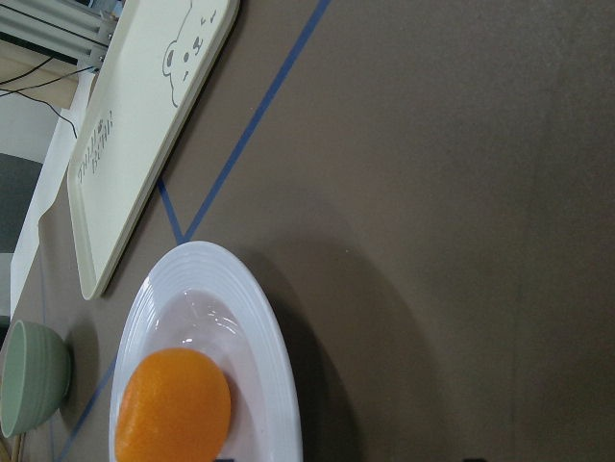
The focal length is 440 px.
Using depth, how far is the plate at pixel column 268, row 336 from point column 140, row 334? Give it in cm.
16.0 centimetres.

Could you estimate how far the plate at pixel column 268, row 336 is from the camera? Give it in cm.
20.8 centimetres.

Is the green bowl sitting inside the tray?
No, the green bowl is standing apart from the tray.

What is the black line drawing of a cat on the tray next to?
The line drawing on the tray looks like a bear rather than a cat, and it is near one end of the tray.

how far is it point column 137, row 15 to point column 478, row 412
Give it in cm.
56.0 centimetres.

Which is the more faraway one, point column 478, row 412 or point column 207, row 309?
Point column 207, row 309.

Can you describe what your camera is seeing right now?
I see a brown surface marked with blue lines, with a white plate holding a rounded orange object near the bottom. A cream tray with a bear drawing and some lettering lies above it, and a pale green bowl is at the left edge. Some metal framing and dark cables are visible in the top left corner.

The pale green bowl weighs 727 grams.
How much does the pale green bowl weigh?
727 grams.

